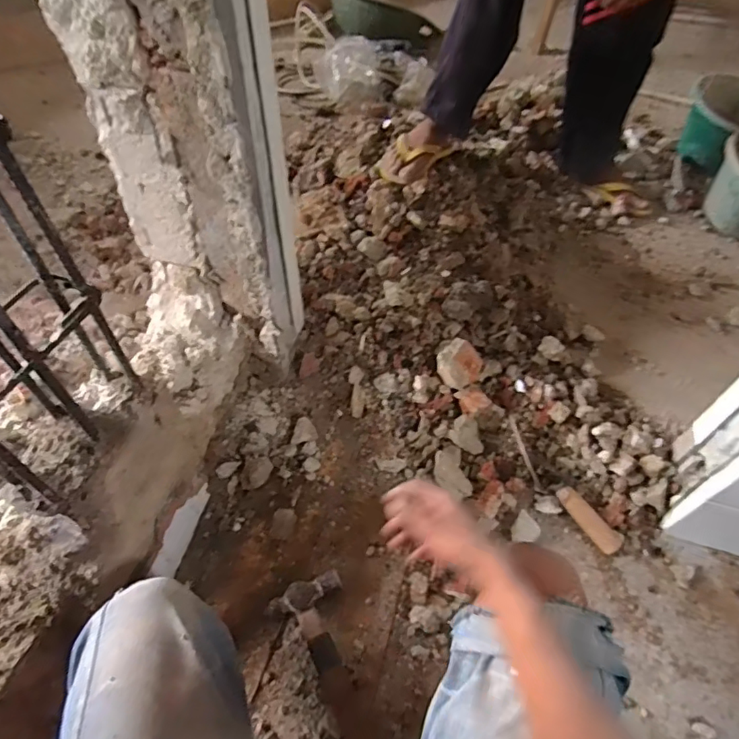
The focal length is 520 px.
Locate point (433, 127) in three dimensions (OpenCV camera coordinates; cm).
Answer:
(13.1, -49.3, 106.3)

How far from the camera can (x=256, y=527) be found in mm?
857

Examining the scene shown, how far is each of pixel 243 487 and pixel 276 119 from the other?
0.57m

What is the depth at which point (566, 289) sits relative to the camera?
3.844ft

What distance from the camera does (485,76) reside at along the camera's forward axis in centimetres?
104.7

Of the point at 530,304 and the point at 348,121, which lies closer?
the point at 530,304

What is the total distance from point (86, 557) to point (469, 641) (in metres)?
0.47

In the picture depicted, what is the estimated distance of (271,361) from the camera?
0.90m

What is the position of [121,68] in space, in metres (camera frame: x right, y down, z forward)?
(-0.263, -0.318, 0.554)

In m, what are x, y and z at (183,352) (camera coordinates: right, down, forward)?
(-0.299, -0.028, 0.839)

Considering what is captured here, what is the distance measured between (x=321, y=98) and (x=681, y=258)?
114.9cm

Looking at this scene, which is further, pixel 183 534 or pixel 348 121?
pixel 348 121

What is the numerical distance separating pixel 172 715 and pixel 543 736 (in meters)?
0.34

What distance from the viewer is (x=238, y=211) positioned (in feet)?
2.18

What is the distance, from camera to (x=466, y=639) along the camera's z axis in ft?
1.84

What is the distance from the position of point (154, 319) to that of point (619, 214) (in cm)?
116.1

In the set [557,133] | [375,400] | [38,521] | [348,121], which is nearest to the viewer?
[38,521]

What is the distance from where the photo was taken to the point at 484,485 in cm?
89.3

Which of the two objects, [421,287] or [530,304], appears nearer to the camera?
[421,287]

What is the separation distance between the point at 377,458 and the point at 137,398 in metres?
0.43

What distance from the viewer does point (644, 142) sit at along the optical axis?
59.87 inches

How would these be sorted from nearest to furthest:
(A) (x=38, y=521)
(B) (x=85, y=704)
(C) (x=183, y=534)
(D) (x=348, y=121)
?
(B) (x=85, y=704) < (A) (x=38, y=521) < (C) (x=183, y=534) < (D) (x=348, y=121)

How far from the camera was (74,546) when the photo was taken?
640 mm
